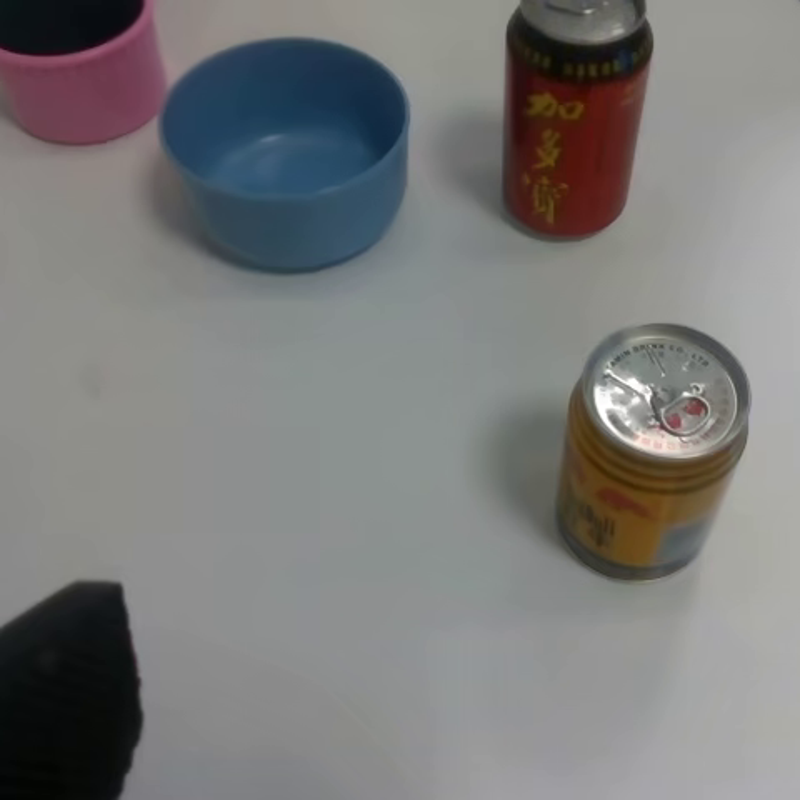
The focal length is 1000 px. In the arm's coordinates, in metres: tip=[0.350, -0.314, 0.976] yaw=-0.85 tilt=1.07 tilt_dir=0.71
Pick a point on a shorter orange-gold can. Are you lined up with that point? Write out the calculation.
Shorter orange-gold can: at (655, 452)
Going straight down, the gripper lands: below the image
Error right in the image: about 0.040 m
Error up in the image: about 0.146 m
Image right, in the arm's axes = (cos(yaw), sin(yaw)) = (cos(-0.85), sin(-0.85)) = (0.660, -0.751)
Image up, in the arm's axes = (-sin(yaw), cos(yaw)) = (0.751, 0.660)
Move = error right * image right + error up * image up = 0.040 * (0.660, -0.751) + 0.146 * (0.751, 0.660) = (0.136, 0.066) m
New position = tip + move = (0.350, -0.314) + (0.136, 0.066) = (0.486, -0.248) m
Distance to move = sqrt(0.136^2 + 0.066^2) = 0.151 m
Lined up (within 0.02 m)? 0.151 >= 0.02, so no
